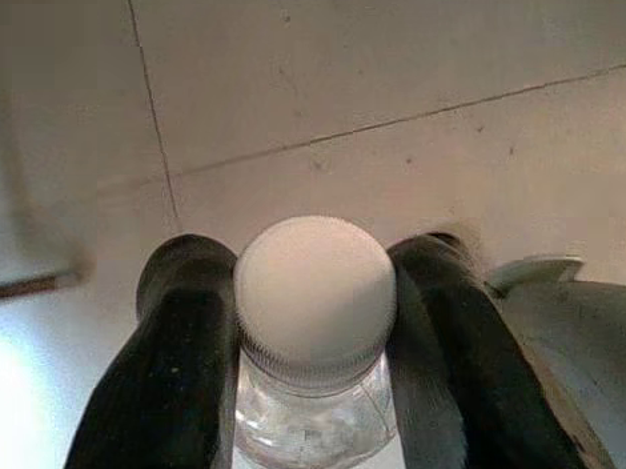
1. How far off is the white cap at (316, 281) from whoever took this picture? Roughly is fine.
3 inches.
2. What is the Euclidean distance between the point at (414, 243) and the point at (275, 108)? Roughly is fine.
23 inches.
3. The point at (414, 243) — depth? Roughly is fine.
4 inches.
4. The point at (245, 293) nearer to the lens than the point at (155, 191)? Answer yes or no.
Yes.
